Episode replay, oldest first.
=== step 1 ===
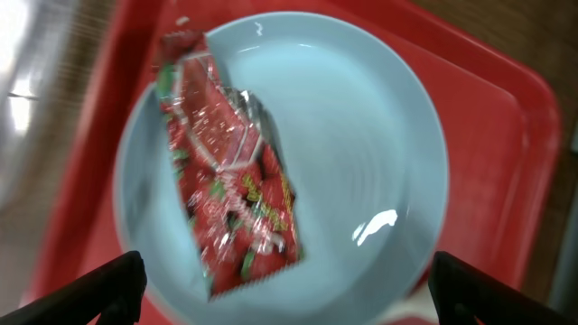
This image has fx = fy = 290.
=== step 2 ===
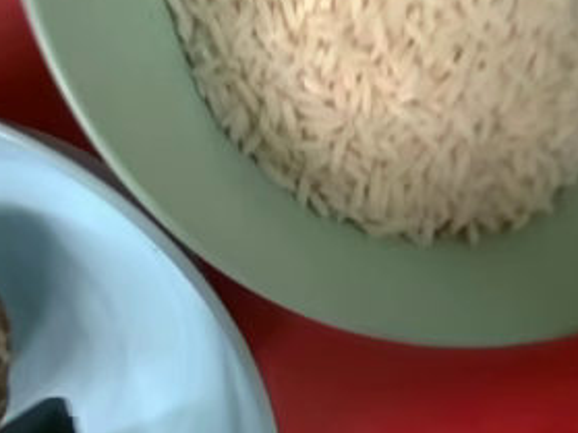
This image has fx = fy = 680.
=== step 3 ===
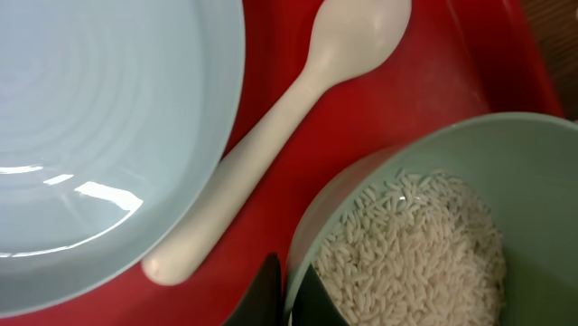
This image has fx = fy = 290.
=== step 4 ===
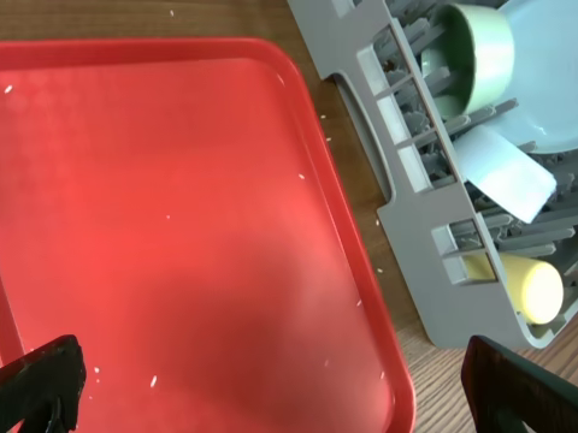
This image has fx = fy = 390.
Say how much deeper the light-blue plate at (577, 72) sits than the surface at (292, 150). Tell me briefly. Depth difference is 5.9 cm.
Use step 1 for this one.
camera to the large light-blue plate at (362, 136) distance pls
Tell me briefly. 18.6 cm, roughly.
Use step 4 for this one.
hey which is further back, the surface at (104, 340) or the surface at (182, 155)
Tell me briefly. I think the surface at (182, 155).
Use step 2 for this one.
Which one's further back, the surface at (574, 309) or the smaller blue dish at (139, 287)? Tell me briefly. Farther: the smaller blue dish at (139, 287)
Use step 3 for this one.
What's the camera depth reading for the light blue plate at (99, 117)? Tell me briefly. About 11.3 cm from the camera.
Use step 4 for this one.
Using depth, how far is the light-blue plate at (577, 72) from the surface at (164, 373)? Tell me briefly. It's about 51.8 cm.
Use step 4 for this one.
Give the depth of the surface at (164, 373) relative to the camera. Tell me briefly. Depth: 27.7 cm.
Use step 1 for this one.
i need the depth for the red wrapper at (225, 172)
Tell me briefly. Maybe 15.4 cm.
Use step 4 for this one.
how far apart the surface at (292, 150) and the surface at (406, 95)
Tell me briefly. Roughly 11.7 cm in a straight line.
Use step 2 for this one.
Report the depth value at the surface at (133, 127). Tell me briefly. Approximately 9.1 cm.
